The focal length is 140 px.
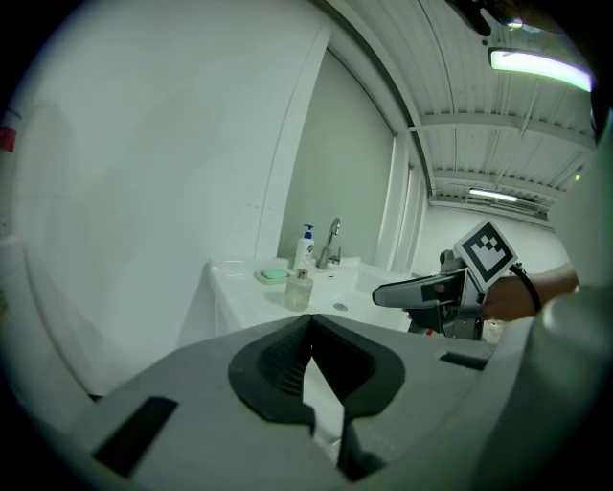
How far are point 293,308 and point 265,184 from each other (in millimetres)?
435

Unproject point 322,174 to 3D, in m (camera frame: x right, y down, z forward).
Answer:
(0.093, -0.450, 0.860)

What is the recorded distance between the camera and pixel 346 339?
2.77 inches

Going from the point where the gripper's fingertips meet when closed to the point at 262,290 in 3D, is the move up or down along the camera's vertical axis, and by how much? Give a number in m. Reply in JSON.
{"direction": "down", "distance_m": 0.084}

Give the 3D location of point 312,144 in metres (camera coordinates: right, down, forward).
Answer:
(0.030, -0.597, 0.756)

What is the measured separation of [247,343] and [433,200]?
5416 millimetres

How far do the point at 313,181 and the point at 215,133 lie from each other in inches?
22.98

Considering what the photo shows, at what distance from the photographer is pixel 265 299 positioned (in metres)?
0.370

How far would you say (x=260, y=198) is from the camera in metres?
0.506

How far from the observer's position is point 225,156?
0.391 meters

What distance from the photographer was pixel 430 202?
3.643 metres

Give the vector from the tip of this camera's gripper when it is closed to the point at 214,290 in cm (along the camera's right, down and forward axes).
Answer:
(-28.6, 8.1, 26.7)

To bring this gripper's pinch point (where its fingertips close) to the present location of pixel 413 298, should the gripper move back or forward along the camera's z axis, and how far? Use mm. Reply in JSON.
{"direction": "forward", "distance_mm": 37}

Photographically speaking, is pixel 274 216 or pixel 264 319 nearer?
pixel 264 319

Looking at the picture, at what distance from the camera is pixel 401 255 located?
250.2 centimetres

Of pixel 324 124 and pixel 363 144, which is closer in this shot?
pixel 324 124

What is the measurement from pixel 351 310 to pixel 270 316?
0.481 metres

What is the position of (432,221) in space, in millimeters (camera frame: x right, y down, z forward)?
(3865, -744, 3639)

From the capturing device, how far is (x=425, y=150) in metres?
1.872

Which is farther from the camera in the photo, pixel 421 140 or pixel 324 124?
pixel 421 140

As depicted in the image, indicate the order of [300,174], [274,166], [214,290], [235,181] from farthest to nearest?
[300,174], [274,166], [235,181], [214,290]

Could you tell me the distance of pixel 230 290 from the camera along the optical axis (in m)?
0.332

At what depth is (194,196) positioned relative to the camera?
0.364 meters

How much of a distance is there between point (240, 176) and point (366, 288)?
87.0 cm

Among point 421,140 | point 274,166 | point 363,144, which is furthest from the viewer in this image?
point 421,140

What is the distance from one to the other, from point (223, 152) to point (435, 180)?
14.730 feet

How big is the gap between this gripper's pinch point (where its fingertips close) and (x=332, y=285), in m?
0.641
